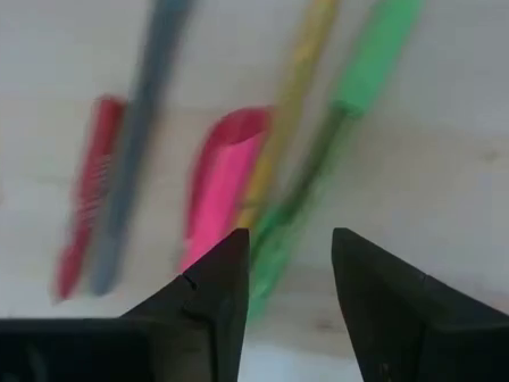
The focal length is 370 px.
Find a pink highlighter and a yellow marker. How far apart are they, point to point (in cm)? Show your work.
Pink highlighter: at (231, 148), depth: about 12.0 cm
Yellow marker: at (305, 56), depth: about 11.4 cm
Gap across the image: about 3.6 cm
Depth gap = 12.0 - 11.4 = 0.6 cm
Straight-line distance = sqrt(gap across the image^2 + depth gap^2) = sqrt(3.6^2 + 0.6^2) = 3.6 cm
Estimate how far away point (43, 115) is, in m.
0.14
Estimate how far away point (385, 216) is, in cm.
12.5
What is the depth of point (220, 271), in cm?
7.7
